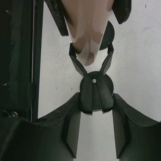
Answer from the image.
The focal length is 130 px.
Tell me the sideways distance I'd have to cover to line up with the black forked clip at (93, 84). Use a full sentence.
With respect to the gripper tips, the lateral displacement of the black forked clip at (93, 84) is 3mm left.
What's the camera depth reading for the black forked clip at (93, 84)? Use a full sentence.
The camera sees the black forked clip at (93, 84) at a depth of 132mm.
